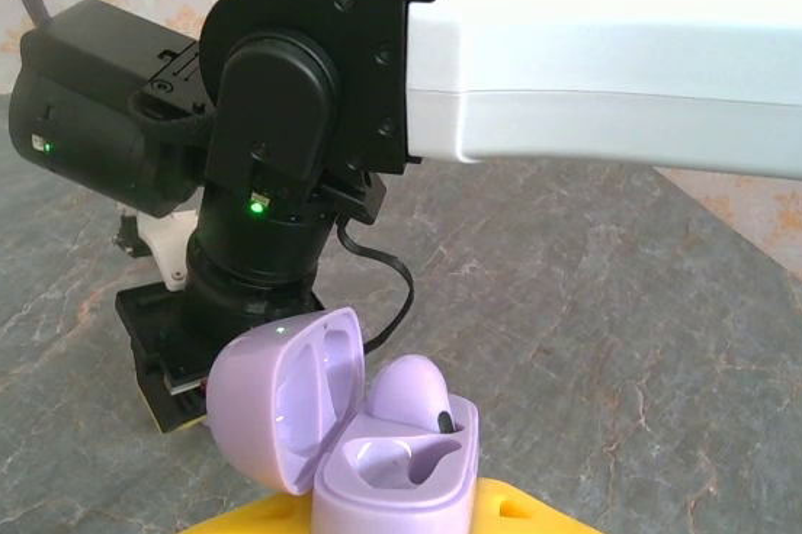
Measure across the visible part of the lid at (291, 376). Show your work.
Actual span ≈ 2.7 cm
Opposite edges: (236, 468), (331, 311)
Span in the image = √((331 − 236)² + (468 − 311)²) = 184 px
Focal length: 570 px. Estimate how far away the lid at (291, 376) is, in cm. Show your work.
Depth = focal length × actual span ÷ span in the image = 570 × 2.7 ÷ 184 = 8.4 cm
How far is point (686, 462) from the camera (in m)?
0.430
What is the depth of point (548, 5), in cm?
15.1
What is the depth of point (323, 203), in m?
0.219
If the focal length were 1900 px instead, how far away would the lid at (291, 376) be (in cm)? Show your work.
Depth = focal length × actual span ÷ span in the image = 1900 × 2.7 ÷ 184 = 27.9 cm
